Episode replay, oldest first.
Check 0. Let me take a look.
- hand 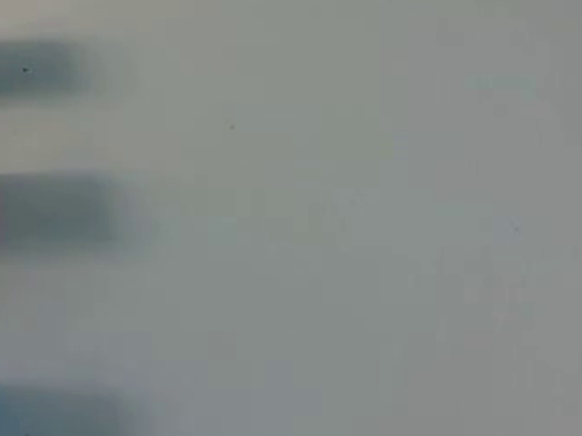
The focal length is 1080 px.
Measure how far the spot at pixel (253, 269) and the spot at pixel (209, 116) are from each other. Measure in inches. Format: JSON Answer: {"answer_in": 4.4}
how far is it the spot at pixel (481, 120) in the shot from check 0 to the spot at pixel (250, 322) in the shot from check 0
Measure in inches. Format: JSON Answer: {"answer_in": 7.6}
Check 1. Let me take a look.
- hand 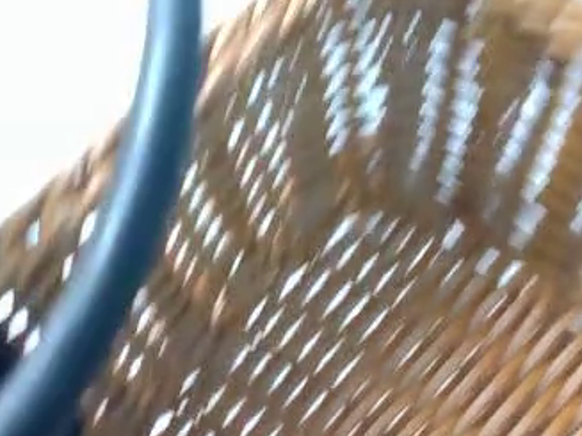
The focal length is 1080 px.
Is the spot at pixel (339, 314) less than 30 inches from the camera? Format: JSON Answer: {"answer": true}
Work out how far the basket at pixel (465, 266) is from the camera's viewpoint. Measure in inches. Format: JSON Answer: {"answer_in": 15.8}
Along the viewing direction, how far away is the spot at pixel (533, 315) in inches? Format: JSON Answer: {"answer_in": 15.2}
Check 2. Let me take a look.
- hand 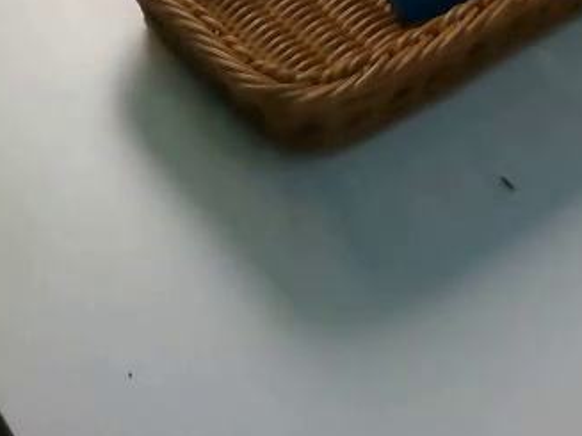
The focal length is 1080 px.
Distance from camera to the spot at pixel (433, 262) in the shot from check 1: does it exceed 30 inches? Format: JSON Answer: {"answer": false}
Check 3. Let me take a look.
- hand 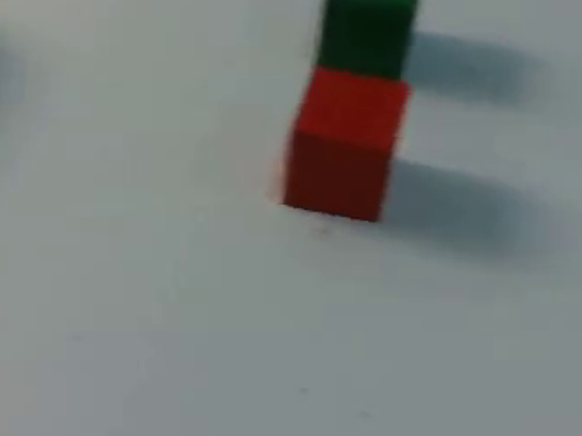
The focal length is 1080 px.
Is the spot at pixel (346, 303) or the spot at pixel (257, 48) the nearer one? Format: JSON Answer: {"answer": "spot at pixel (346, 303)"}
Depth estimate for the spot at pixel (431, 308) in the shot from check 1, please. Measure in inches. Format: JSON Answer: {"answer_in": 15.4}
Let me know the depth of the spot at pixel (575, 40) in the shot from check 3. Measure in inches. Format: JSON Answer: {"answer_in": 25.7}
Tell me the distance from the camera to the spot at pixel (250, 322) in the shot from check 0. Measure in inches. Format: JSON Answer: {"answer_in": 19.3}
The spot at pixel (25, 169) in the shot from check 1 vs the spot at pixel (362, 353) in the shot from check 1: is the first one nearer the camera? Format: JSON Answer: {"answer": false}
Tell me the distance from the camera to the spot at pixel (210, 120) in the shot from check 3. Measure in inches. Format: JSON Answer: {"answer_in": 23.1}
